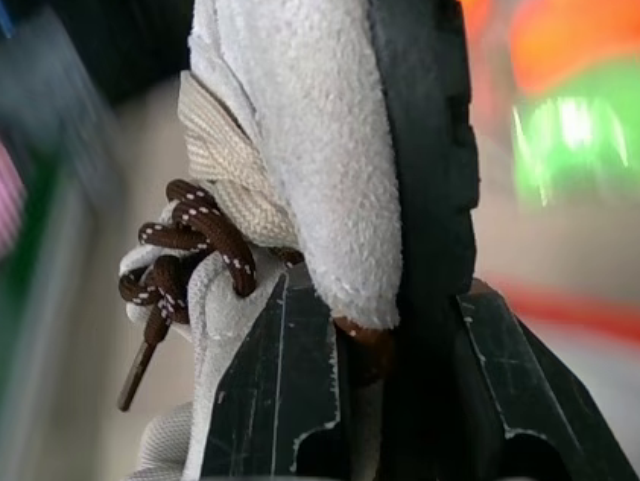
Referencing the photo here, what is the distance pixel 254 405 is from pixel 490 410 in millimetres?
25

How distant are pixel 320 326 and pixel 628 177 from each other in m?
0.278

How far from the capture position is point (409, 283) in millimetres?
74

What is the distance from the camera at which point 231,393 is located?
0.064 metres

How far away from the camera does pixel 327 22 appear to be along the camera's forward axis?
6.7cm

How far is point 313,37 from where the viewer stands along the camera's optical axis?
0.067 meters

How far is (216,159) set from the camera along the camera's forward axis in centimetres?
11.2

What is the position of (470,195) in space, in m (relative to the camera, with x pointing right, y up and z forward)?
(0.018, 0.005, 0.070)

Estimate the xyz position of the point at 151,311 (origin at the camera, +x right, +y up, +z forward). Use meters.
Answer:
(-0.037, -0.015, 0.132)

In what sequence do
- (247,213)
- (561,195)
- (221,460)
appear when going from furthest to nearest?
(561,195) → (247,213) → (221,460)

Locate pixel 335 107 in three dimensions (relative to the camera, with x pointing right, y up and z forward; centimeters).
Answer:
(0.2, 1.5, 6.8)

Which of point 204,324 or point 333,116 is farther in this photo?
point 204,324

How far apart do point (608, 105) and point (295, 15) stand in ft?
0.918

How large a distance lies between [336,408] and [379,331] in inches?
0.57

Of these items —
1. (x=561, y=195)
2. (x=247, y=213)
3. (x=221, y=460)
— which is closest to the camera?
(x=221, y=460)

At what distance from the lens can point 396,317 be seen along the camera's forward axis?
7.4 cm

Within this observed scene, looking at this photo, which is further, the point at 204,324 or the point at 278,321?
the point at 204,324

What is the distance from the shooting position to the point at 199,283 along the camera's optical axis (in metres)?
0.114

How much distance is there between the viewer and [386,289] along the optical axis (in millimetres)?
73

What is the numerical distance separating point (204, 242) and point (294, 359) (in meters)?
0.055

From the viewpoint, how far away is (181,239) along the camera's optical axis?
0.386ft

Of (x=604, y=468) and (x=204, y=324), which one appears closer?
(x=604, y=468)
